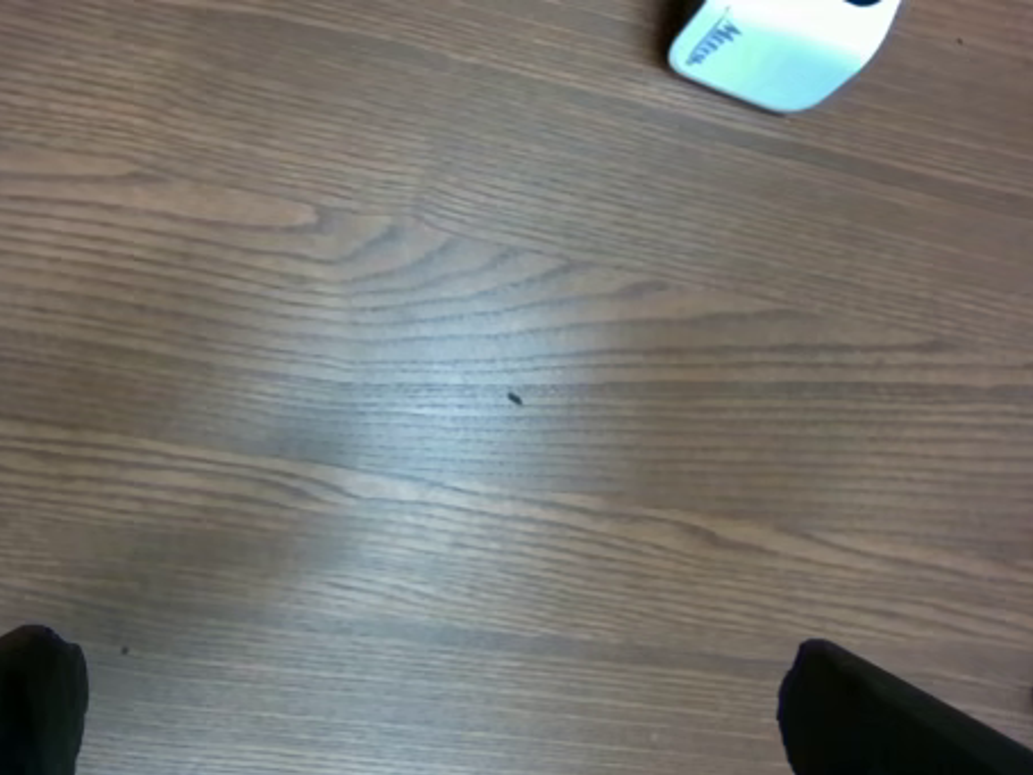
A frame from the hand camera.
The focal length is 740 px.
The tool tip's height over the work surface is 0.264 m.
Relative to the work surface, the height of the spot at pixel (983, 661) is 0.000 m.
